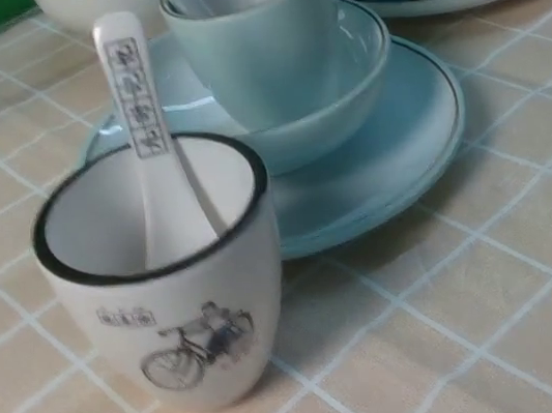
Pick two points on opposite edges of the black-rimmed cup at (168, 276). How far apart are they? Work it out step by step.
Real size ≈ 6.9 cm
Endpoints: (58, 297), (279, 256)
Apparent size = √((279 - 58)² + (297 - 256)²) = 225 px
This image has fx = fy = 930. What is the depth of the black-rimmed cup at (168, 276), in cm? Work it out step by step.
Depth = focal length · real size / apparent size = 930 · 6.9 / 225 = 28.5 cm
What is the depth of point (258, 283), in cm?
29.7
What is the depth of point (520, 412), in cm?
30.5
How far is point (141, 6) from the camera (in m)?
0.514
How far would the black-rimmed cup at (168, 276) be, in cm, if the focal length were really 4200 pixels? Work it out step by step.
Depth = focal length · real size / apparent size = 4200 · 6.9 / 225 = 128.8 cm
